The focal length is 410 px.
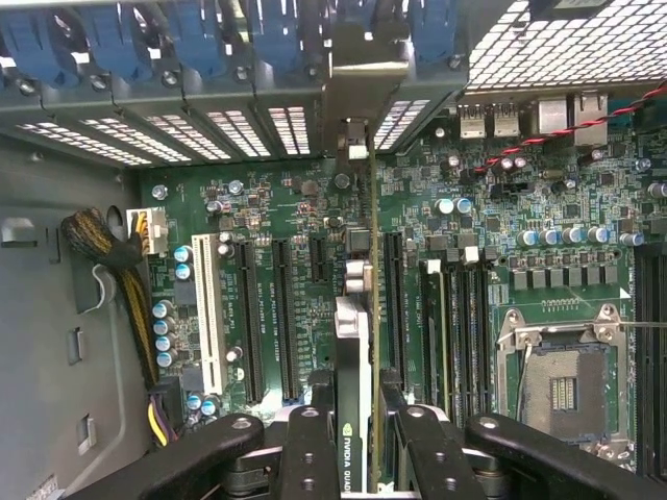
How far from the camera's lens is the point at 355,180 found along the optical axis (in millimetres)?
224

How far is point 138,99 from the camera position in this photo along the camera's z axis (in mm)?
116

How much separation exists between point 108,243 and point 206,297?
0.066 m

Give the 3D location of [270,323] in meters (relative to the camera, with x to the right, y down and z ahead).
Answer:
(-0.035, 0.038, 0.229)

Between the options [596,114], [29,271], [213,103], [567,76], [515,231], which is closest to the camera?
[213,103]

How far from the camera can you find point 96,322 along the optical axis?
0.186 meters

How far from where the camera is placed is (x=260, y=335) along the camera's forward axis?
23.0cm

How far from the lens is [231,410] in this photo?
0.231 meters

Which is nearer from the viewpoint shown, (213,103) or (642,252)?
(213,103)

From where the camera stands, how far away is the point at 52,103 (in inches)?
4.56

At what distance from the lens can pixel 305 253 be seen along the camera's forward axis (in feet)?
0.748

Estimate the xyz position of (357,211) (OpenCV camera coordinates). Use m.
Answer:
(0.014, -0.024, 0.228)

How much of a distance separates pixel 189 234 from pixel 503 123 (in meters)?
0.178

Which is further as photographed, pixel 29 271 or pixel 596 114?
pixel 596 114

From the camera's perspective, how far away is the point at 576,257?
232mm

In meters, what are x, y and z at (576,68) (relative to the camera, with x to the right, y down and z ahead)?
(0.102, -0.078, 0.170)

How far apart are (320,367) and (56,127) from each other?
0.546 ft

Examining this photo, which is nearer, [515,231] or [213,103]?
[213,103]

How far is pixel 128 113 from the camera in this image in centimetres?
12.6

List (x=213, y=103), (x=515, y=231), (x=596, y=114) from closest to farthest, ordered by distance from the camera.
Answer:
(x=213, y=103), (x=596, y=114), (x=515, y=231)

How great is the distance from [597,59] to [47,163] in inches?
8.73

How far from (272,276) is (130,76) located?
0.442ft
